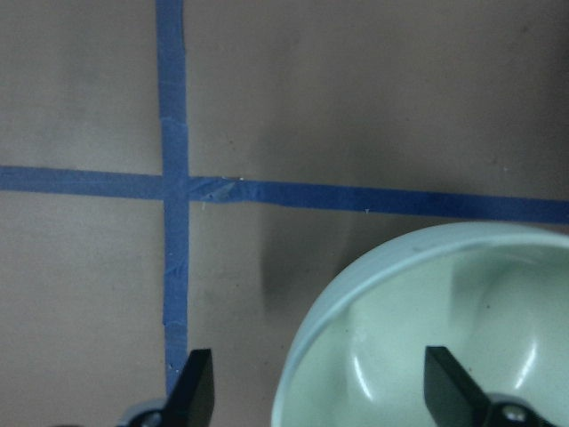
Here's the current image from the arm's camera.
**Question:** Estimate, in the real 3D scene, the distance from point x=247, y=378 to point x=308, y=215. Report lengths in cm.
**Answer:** Roughly 8.4 centimeters.

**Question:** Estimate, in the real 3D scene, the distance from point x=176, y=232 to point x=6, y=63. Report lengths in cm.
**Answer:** Roughly 8.6 centimeters.

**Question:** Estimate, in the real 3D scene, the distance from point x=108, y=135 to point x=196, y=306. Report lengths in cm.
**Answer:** Roughly 7.9 centimeters.

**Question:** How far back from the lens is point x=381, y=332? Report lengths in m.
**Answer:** 0.180 meters from the camera.

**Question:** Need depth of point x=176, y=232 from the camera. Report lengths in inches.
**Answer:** Roughly 6.7 inches from the viewpoint.

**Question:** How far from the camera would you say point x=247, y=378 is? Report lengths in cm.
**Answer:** 19.2 centimeters, roughly.

